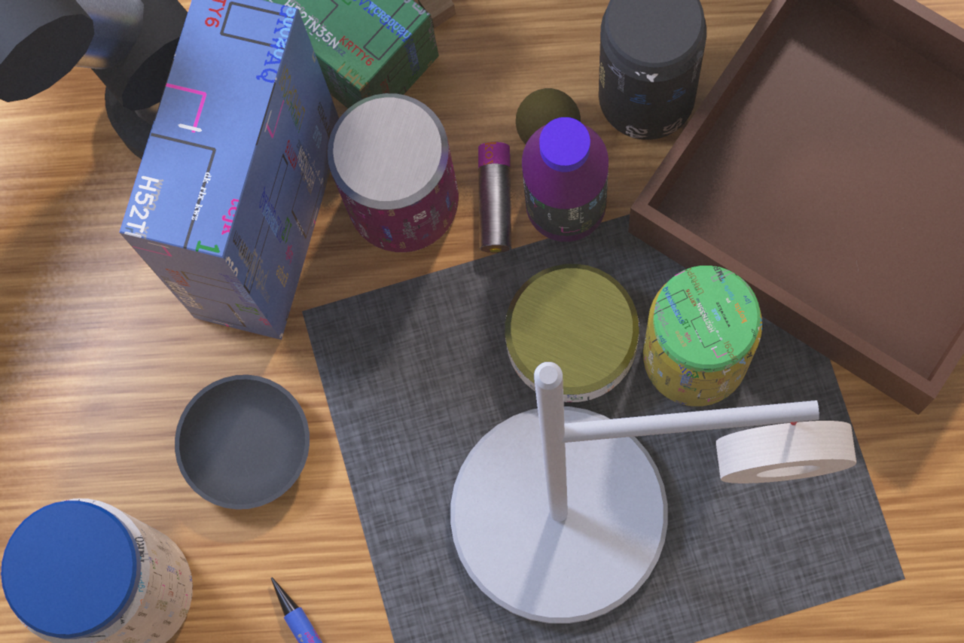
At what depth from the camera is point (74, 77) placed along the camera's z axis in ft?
4.25

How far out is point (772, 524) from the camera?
120.6cm

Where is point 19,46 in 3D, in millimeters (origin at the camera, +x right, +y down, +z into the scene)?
(-240, -143, 992)

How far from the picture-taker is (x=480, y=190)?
124.7 cm

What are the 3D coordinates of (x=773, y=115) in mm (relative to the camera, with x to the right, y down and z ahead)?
(192, -136, 1262)

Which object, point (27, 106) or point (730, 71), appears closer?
point (730, 71)

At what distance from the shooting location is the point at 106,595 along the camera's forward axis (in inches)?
41.95

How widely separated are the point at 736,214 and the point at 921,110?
14.2cm

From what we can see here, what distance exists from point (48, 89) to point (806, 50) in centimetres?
51.1

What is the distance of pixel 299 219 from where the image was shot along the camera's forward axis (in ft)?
3.98

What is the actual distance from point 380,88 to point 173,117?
20.5cm

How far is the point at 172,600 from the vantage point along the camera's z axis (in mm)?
1154

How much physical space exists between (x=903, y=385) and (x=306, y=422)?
1.226 ft

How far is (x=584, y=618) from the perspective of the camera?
3.894ft

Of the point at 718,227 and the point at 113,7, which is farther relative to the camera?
the point at 718,227

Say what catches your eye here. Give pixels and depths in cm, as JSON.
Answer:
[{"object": "can", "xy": [394, 172], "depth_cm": 115.5}, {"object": "battery", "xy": [494, 197], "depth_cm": 124.1}]

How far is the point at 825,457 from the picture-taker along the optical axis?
3.049 feet

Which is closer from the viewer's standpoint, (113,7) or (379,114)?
(113,7)
